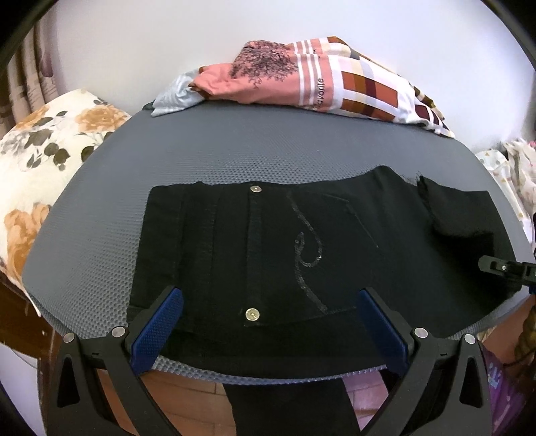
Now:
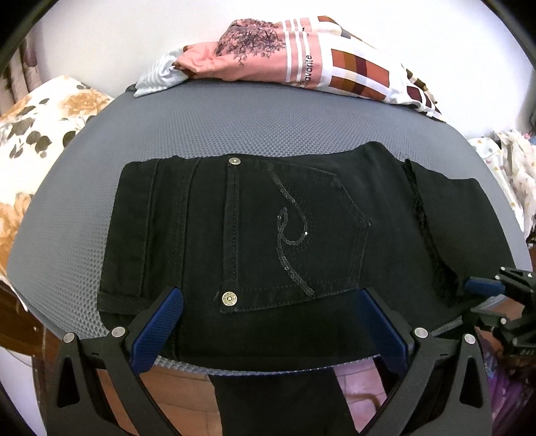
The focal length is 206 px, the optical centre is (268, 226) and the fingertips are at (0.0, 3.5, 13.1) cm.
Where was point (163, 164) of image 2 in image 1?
[190, 190]
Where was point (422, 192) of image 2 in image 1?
[434, 207]
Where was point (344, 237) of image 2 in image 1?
[355, 259]
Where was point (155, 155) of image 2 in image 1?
[177, 177]
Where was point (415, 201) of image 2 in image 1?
[424, 219]
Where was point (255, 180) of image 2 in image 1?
[275, 207]
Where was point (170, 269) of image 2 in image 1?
[199, 287]
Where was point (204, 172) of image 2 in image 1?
[228, 199]
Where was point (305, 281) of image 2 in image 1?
[320, 299]
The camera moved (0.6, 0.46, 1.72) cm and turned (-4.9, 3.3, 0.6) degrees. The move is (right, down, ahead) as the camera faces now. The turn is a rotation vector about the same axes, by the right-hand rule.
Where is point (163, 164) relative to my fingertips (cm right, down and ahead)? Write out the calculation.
Same point in image 1: (190, 190)
Lens distortion: too large to triangulate
Depth ≈ 15.4 cm
Right of the camera ≈ -8.9 cm
Down from the camera ≈ -5.3 cm
Offset = (right, down, depth) − fingertips = (-8.9, -5.3, 15.4) − (0.0, 3.5, 13.1) = (-8.9, -8.8, 2.3) cm
Between the fingers? no
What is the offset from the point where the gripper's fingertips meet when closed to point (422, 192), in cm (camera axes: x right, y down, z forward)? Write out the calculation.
Same point in image 1: (434, 207)
Lens distortion: too large to triangulate
Depth ≈ 20.3 cm
Right of the camera ≈ 19.4 cm
Down from the camera ≈ -4.3 cm
Offset = (right, down, depth) − fingertips = (19.4, -4.3, 20.3) − (0.0, 3.5, 13.1) = (19.4, -7.8, 7.2) cm
Between the fingers? no
